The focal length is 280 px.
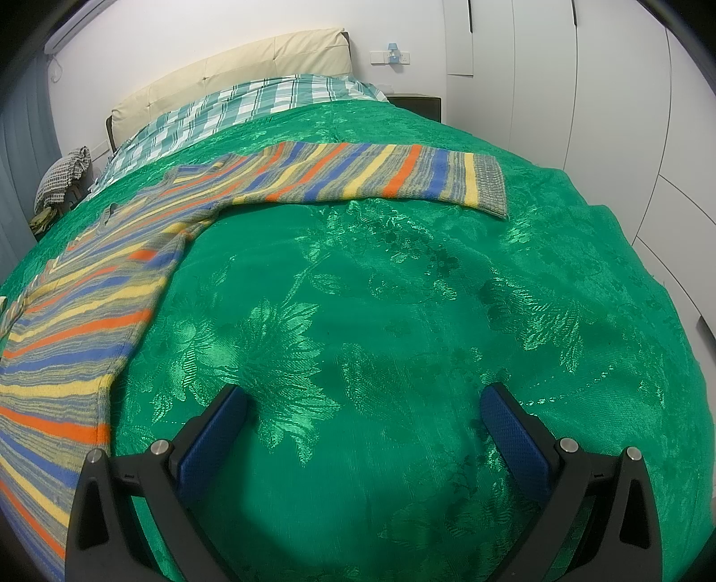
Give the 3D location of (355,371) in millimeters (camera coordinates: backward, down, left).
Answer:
(-109, 29, 2)

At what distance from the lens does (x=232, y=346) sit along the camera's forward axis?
0.122 meters

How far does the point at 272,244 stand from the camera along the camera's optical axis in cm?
17.6

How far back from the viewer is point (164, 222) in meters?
0.231

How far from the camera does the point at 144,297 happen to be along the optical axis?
14.9cm

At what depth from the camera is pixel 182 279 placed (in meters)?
0.162

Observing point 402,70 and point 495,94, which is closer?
point 495,94

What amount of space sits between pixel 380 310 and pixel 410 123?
0.397m

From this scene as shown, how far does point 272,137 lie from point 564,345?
524 mm

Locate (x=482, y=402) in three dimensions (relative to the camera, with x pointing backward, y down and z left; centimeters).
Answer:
(-9.5, 4.0, -4.8)

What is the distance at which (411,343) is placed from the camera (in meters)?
0.116

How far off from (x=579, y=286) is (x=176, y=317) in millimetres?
245

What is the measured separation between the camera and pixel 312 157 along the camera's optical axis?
0.270m

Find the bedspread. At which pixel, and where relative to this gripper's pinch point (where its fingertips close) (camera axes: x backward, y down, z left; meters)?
(403, 314), offset (0.002, -0.030, -0.020)

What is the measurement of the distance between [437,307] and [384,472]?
0.258 ft

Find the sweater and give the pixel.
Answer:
(112, 291)

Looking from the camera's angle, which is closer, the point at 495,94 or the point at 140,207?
the point at 140,207

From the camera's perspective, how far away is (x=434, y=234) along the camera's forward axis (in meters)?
0.160

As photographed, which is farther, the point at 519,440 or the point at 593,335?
the point at 593,335
